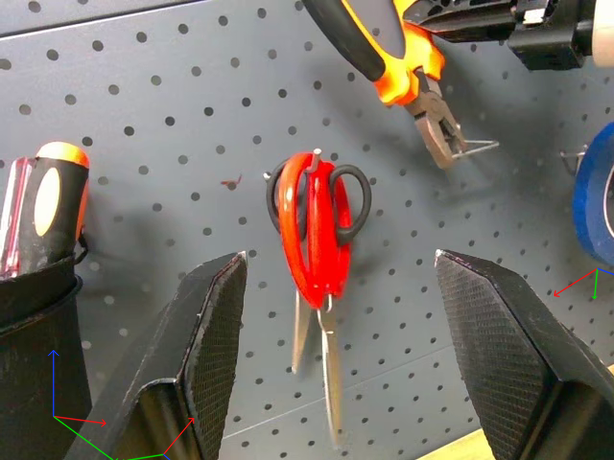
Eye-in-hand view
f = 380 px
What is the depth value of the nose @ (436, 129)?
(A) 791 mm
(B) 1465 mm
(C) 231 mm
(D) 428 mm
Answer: C
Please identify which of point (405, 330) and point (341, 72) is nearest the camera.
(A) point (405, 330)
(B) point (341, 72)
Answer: B
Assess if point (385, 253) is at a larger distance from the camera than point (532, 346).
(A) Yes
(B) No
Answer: A
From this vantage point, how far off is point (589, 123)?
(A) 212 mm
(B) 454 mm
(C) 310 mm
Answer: C
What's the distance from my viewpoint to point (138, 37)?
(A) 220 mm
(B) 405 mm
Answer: A
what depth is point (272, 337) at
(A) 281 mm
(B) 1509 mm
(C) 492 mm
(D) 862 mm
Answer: A
